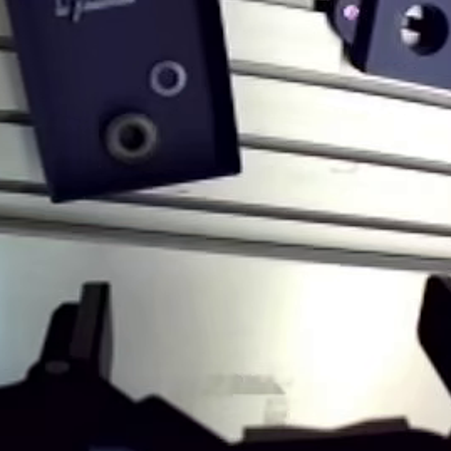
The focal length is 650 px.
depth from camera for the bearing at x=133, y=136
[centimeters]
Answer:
42.2 cm
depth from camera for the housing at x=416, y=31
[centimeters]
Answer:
40.4 cm
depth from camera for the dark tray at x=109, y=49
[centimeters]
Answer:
40.0 cm
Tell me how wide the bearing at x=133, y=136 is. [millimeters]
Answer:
36 mm
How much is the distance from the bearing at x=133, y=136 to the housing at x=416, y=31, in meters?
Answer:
0.209 m
